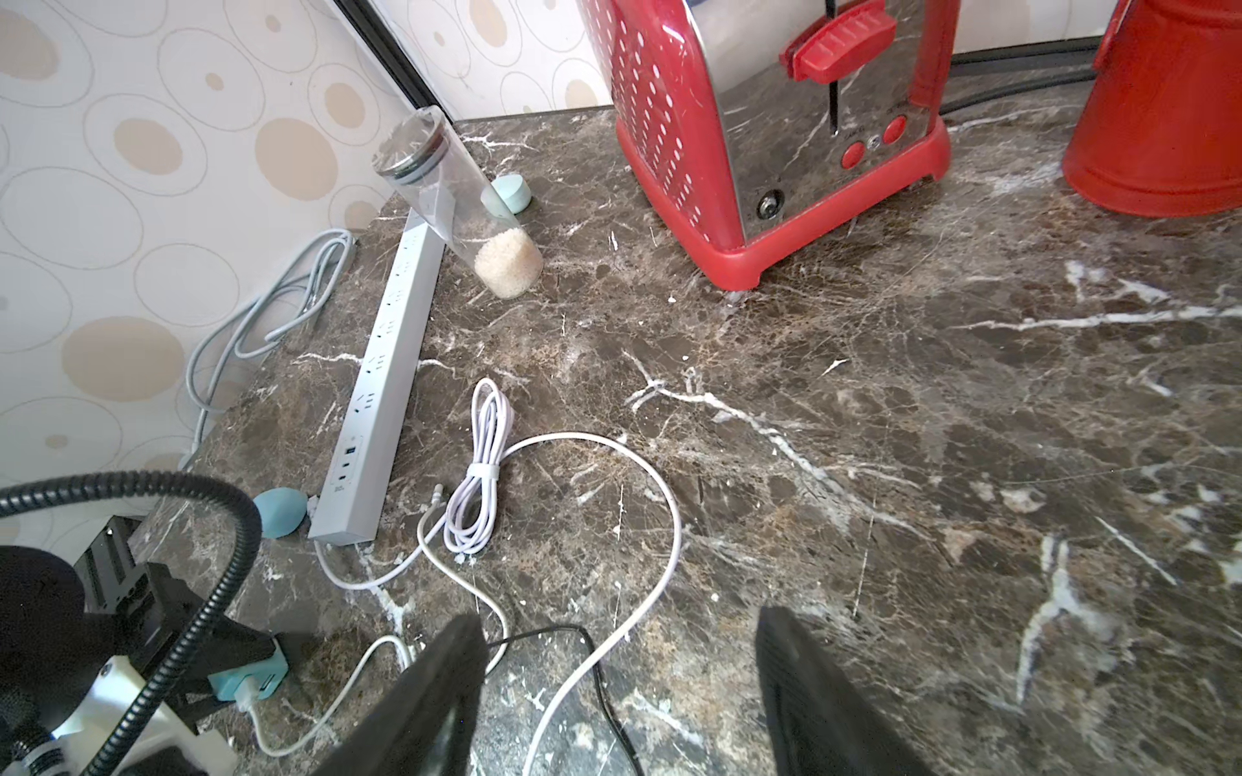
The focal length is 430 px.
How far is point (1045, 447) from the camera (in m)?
0.219
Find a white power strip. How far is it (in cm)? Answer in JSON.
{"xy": [356, 483], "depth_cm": 37.0}
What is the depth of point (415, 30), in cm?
65.6
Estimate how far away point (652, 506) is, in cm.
28.8
